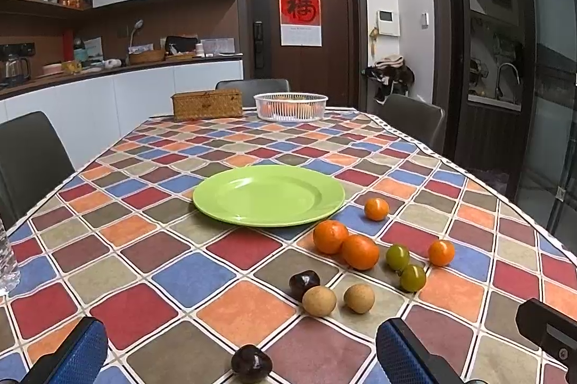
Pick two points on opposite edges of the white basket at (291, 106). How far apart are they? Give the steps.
Real size ≈ 24.2 cm
Opposite edges: (255, 107), (326, 107)
Size in the image = 326 - 255 = 71 px
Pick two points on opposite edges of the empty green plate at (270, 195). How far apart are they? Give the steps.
Real size ≈ 22.1 cm
Opposite edges: (191, 199), (345, 193)
Size in the image = √((345 - 191)² + (199 - 193)²) = 154 px
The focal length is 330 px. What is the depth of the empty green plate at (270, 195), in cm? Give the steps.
Distance from the camera = focal length × real size / size in the image = 330 × 22.1 / 154 = 47.4 cm
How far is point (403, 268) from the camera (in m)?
0.313
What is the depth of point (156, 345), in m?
0.253
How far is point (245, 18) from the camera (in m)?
2.056
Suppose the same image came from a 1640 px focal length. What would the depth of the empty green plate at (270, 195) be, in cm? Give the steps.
Distance from the camera = focal length × real size / size in the image = 1640 × 22.1 / 154 = 235.4 cm
